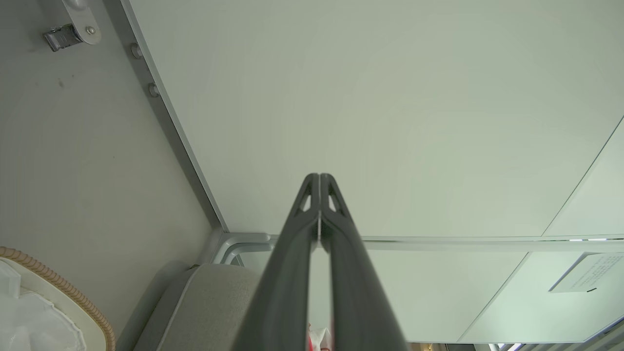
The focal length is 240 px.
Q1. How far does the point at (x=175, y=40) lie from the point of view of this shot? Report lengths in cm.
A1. Approx. 52.2 cm

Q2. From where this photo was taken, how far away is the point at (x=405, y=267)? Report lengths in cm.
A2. Approx. 97.2 cm

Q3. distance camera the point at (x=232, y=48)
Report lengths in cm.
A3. Approx. 52.3 cm

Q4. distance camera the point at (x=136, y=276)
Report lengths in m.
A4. Approx. 0.587 m

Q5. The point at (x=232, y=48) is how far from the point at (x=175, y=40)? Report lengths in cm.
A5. Approx. 13.3 cm

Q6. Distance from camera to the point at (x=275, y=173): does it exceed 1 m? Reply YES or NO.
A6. NO

